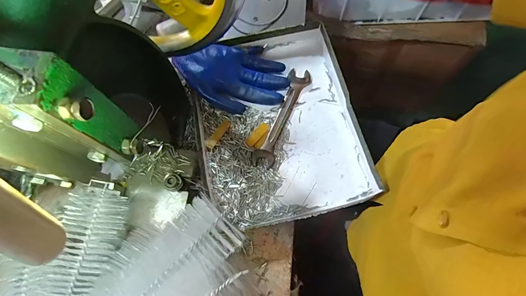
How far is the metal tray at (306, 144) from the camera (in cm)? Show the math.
Edge pixels: (253, 41), (303, 218)
True size: about 28.1 cm
Size in the image = sqrt((303 - 253)^2 + (218 - 41)^2) = 184 px
Focal length: about 280 px
Depth = focal length * true size / size in the image = 280 * 28.1 / 184 = 42.8 cm
